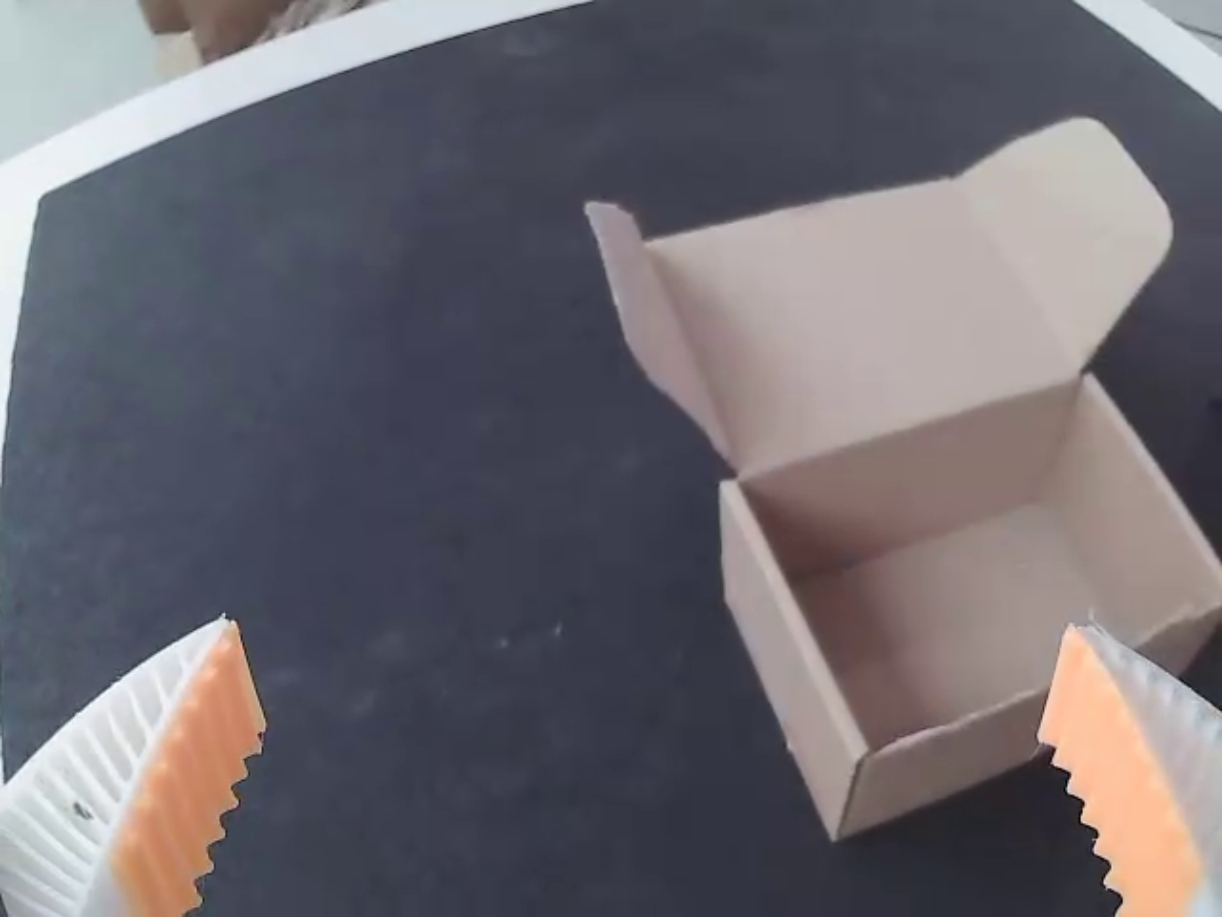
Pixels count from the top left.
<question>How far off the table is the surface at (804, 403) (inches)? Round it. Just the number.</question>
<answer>4</answer>
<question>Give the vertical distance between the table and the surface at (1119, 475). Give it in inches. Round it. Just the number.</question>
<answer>3</answer>
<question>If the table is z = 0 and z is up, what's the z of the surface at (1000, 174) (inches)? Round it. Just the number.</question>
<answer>5</answer>
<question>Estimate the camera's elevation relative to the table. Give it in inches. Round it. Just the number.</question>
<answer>16</answer>
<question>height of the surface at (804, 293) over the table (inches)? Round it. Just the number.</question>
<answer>4</answer>
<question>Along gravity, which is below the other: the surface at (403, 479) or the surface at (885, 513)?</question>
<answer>surface at (403, 479)</answer>
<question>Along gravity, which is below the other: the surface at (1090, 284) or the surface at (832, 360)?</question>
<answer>surface at (832, 360)</answer>
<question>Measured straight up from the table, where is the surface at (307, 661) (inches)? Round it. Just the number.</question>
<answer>0</answer>
